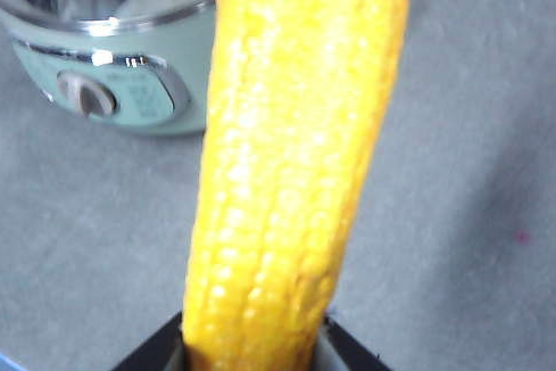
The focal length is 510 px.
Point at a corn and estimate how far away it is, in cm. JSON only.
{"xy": [309, 31], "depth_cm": 8.9}
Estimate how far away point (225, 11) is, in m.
0.09
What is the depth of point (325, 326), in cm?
12.0
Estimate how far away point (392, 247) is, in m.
0.37
